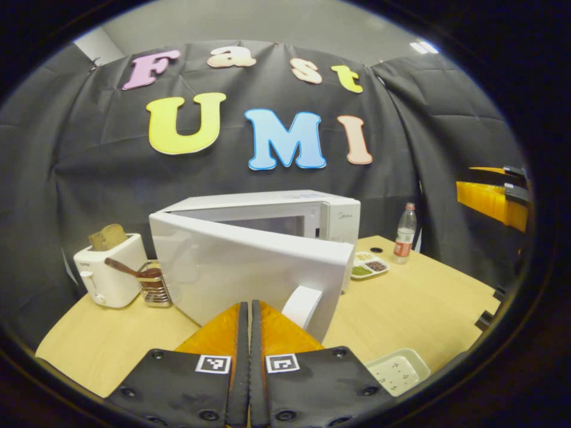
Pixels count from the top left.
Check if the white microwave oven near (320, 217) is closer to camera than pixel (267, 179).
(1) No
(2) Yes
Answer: 2
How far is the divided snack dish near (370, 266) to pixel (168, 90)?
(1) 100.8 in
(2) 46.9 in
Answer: 2
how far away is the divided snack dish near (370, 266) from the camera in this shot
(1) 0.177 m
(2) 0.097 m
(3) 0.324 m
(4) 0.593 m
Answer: 4
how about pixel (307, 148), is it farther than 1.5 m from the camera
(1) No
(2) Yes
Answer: 1
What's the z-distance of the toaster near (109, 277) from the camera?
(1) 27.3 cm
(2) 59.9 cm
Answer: 1
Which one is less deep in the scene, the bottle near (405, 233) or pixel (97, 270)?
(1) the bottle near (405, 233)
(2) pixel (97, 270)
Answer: 2
